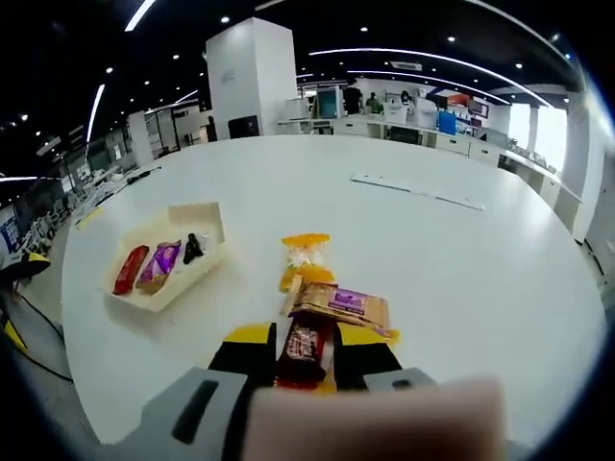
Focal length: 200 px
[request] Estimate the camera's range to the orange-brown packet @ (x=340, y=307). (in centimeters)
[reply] 13.8 cm
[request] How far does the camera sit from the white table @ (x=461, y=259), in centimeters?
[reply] 19.2 cm
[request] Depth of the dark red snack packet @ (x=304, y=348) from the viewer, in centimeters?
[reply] 12.4 cm
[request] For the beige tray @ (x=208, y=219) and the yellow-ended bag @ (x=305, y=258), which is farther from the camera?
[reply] the beige tray
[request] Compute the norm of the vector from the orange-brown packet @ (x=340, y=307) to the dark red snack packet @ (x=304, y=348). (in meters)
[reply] 0.039 m
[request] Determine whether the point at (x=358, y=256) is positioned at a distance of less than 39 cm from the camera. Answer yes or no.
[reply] yes
